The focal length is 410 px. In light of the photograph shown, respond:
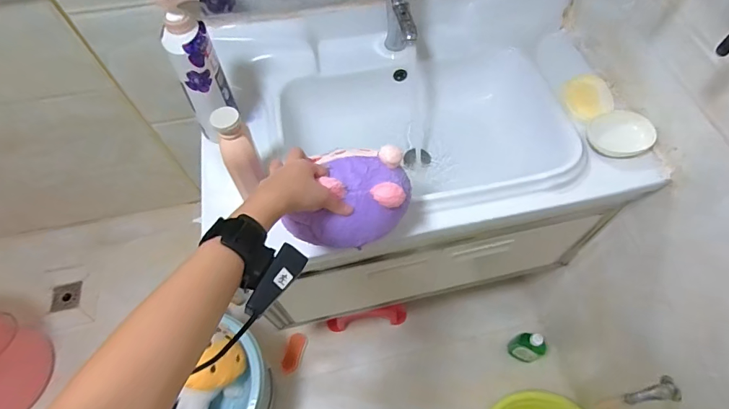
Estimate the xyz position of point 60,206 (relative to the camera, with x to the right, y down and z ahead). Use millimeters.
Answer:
(-949, 3, 1340)

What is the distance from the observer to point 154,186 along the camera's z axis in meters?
1.348

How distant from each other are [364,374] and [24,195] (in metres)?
1.159

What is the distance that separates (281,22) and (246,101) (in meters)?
0.173

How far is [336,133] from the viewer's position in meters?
0.825

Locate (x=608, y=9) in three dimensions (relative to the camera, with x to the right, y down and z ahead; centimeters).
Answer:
(47.5, -38.0, 74.4)

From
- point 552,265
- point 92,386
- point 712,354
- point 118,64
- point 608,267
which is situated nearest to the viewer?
point 92,386

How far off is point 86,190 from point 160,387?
1.283 meters

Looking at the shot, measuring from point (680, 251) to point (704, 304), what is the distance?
3.88 inches

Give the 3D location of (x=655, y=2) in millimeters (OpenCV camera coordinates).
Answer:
(490, -341, 640)

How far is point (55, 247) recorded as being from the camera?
137.8cm

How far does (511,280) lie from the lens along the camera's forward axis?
1.287m

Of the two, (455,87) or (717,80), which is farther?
(455,87)

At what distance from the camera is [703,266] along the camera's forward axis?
0.677m

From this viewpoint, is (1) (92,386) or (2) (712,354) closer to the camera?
(1) (92,386)

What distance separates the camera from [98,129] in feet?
3.862

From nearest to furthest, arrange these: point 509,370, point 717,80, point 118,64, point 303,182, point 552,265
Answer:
1. point 303,182
2. point 717,80
3. point 118,64
4. point 552,265
5. point 509,370

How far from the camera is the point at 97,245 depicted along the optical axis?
139.6 centimetres

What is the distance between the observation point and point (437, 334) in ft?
4.084

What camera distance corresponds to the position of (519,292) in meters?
1.292

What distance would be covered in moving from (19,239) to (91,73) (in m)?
0.672

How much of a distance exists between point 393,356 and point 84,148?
1.093 metres

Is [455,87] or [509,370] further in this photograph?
[509,370]
